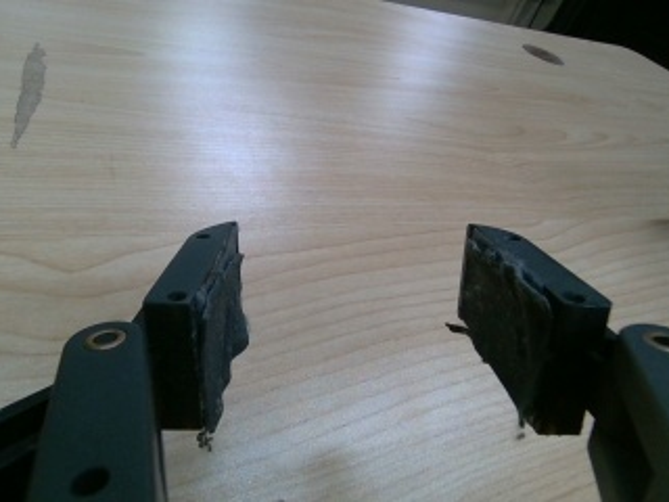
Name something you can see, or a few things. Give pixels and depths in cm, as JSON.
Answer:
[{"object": "pale scuff", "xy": [26, 88], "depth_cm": 19.2}]

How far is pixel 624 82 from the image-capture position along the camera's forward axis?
51.9 cm

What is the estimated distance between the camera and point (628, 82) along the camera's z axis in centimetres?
52.5

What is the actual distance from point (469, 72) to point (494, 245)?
33.9cm

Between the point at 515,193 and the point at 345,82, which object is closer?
the point at 515,193

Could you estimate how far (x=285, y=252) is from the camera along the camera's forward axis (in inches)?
6.66

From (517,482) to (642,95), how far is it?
1.696 ft

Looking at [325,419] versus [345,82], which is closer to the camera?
[325,419]

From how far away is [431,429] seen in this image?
0.444 ft

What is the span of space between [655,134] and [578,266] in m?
0.269

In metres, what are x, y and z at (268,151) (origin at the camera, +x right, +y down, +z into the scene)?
(-0.031, -0.047, 0.213)

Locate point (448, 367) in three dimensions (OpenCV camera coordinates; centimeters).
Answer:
(3.8, 3.9, 15.4)

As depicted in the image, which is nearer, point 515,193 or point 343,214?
point 343,214

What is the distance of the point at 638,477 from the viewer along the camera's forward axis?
0.063m

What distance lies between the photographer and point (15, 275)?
12.8cm

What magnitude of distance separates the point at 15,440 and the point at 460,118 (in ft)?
0.990

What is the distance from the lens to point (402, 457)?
0.415 feet

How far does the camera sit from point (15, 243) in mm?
135
